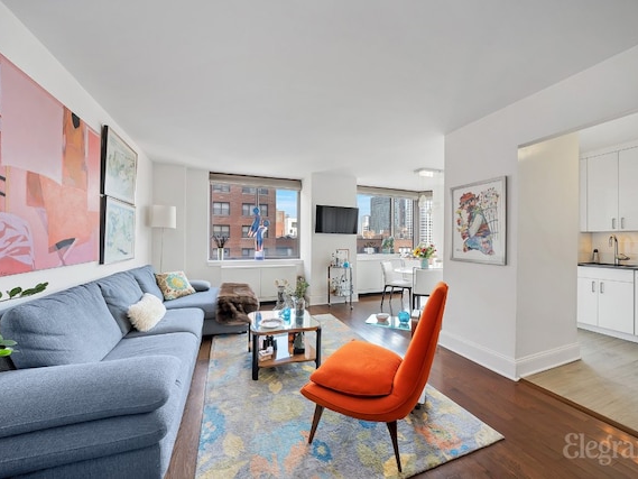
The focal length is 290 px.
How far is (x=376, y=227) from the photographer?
6.53m

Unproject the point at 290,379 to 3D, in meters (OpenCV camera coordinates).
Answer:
(-0.24, 1.19, 2.42)

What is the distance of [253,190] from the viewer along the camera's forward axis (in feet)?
17.7

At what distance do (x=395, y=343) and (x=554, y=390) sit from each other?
140cm

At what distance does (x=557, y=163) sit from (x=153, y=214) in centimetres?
473

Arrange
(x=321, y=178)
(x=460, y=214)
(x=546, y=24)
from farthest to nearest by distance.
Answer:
(x=321, y=178), (x=460, y=214), (x=546, y=24)

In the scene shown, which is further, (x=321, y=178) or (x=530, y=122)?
(x=321, y=178)

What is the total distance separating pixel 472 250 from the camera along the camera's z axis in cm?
283

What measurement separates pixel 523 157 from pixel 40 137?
3496 millimetres

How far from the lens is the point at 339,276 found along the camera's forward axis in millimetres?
5401

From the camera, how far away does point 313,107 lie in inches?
99.6

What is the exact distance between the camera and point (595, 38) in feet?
5.44

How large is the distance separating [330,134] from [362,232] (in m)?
3.44

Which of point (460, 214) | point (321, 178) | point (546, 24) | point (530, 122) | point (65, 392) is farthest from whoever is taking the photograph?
point (321, 178)

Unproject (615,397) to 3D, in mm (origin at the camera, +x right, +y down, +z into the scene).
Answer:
(2214, 1182, 2149)

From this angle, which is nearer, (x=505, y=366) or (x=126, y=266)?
(x=505, y=366)

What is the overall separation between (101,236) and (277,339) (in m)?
1.96

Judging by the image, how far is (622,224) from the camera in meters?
3.51

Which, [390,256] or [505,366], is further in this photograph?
[390,256]

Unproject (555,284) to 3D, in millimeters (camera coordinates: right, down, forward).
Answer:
(2194, 415, 2660)

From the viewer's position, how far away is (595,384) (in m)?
2.34

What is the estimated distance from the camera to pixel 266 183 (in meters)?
5.26

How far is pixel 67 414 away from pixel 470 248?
310 centimetres
